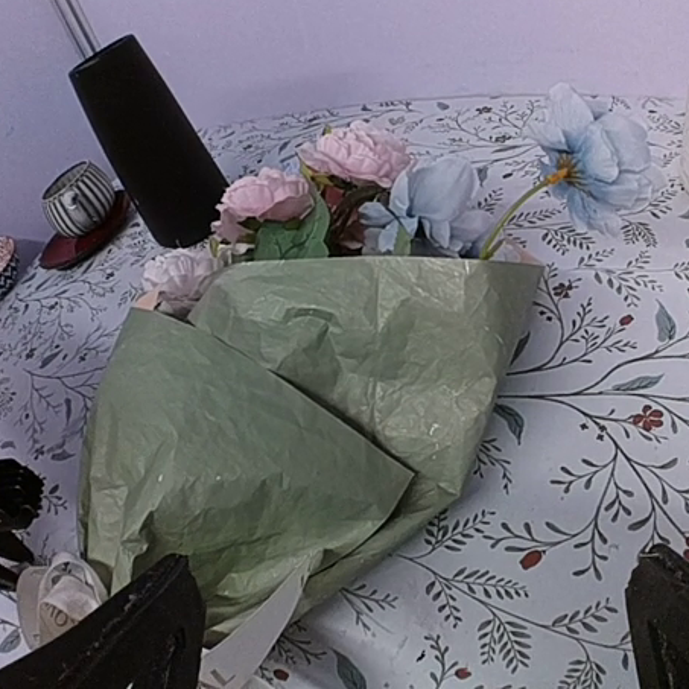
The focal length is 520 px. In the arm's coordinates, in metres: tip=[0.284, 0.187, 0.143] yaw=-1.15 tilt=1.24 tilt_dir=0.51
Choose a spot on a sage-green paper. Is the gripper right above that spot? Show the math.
Sage-green paper: at (397, 342)
Spot straight below the gripper: (498, 660)
Offset right in the image ≈ -0.020 m
Offset up in the image ≈ 0.123 m
Image right, in the arm's axes = (cos(yaw), sin(yaw)) = (cos(-1.15), sin(-1.15)) = (0.408, -0.913)
Image up, in the arm's axes = (-sin(yaw), cos(yaw)) = (0.913, 0.408)
Move = offset right × image right + offset up × image up = -0.020 × (0.408, -0.913) + 0.123 × (0.913, 0.408) = (0.104, 0.068) m
New position = tip + move = (0.284, 0.187) + (0.104, 0.068) = (0.388, 0.255) m
Distance to move = √(0.104² + 0.068²) = 0.124 m
Lined up (within 0.02 m)? 0.124 ≥ 0.02, so no
